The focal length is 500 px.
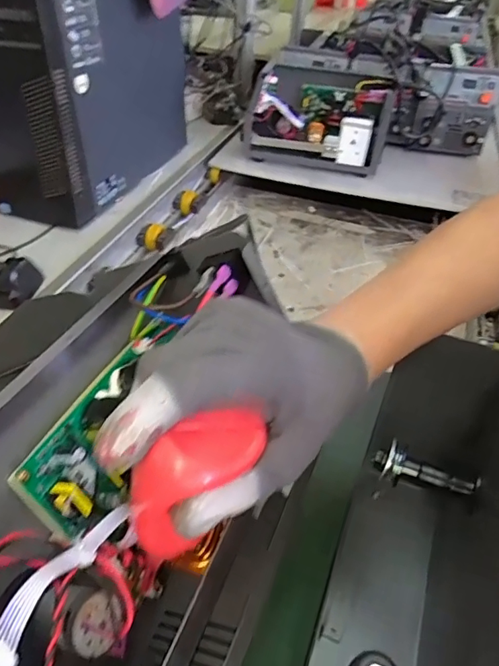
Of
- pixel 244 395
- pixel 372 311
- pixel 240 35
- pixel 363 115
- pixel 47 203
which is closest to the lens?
pixel 244 395

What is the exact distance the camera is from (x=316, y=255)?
92.5cm

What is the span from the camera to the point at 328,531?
0.364 metres

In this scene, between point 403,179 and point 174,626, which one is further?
point 403,179

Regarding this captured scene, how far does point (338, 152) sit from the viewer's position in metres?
1.019

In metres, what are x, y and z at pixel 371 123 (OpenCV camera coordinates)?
(0.241, -0.414, 0.974)

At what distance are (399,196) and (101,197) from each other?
1.886 feet

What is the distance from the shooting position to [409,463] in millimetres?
316

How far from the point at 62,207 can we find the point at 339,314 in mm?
652

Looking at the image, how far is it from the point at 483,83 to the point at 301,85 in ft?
1.266

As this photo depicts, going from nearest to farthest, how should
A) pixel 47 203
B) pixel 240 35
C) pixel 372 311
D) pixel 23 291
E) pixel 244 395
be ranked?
pixel 244 395 → pixel 372 311 → pixel 23 291 → pixel 47 203 → pixel 240 35

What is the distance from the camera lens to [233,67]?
1251mm

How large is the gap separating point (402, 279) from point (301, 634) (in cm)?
24.3

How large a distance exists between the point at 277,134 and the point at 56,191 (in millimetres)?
494

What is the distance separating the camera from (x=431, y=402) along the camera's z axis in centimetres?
35.9

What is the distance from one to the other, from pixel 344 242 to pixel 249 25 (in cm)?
56.0

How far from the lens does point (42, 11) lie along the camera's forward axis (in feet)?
2.062

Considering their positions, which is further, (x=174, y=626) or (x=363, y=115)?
(x=363, y=115)

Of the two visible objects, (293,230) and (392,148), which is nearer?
(293,230)

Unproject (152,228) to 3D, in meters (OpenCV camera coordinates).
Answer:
(-0.169, -0.184, 0.857)

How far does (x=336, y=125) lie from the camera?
103.1 cm

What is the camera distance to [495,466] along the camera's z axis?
362mm

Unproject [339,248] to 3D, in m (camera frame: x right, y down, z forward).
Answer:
(0.171, -0.161, 0.949)
